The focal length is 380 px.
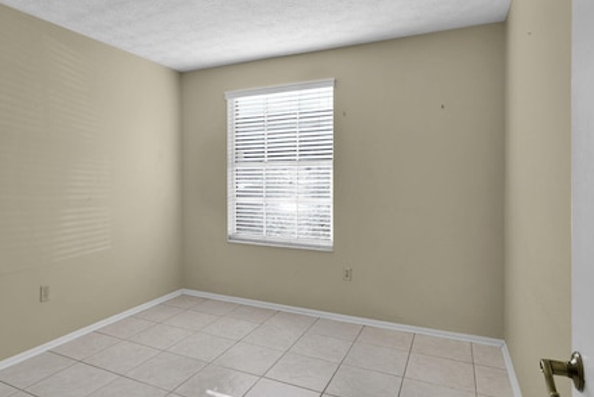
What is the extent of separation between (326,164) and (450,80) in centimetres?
125

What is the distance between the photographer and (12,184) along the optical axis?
254cm

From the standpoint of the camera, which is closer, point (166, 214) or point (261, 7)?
point (261, 7)

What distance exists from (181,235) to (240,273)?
871mm

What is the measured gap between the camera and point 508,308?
305 centimetres

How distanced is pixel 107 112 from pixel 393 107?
2585mm

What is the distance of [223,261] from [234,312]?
23.4 inches

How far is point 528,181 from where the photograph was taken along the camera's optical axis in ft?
7.17

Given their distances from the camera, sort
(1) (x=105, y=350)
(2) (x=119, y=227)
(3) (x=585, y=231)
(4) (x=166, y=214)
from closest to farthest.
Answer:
(3) (x=585, y=231) < (1) (x=105, y=350) < (2) (x=119, y=227) < (4) (x=166, y=214)

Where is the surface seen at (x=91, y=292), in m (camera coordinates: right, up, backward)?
(-1.81, -0.82, -3.20)

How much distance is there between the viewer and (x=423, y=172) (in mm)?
3381

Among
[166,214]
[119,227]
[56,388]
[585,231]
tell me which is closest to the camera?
[585,231]

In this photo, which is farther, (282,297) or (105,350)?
(282,297)

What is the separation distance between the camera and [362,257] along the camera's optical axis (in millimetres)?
3598

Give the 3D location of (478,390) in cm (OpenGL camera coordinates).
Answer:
(111, -119, -258)

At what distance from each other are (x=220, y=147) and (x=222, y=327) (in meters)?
1.85

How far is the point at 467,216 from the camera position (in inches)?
130

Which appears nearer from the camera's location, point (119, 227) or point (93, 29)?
point (93, 29)

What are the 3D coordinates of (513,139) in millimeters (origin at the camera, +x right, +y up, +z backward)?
(1422, 398, -2696)

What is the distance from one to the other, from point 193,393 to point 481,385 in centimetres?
183

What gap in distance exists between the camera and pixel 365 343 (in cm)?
319

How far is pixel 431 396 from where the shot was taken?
8.16ft

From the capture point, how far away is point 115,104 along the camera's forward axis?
338 cm
